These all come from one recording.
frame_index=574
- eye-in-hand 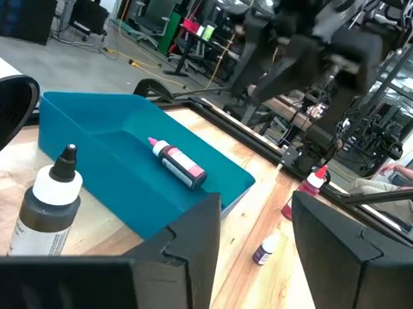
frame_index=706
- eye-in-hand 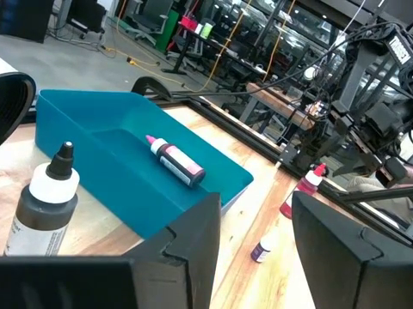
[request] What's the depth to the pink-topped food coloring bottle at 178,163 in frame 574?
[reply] Its depth is about 17 inches.
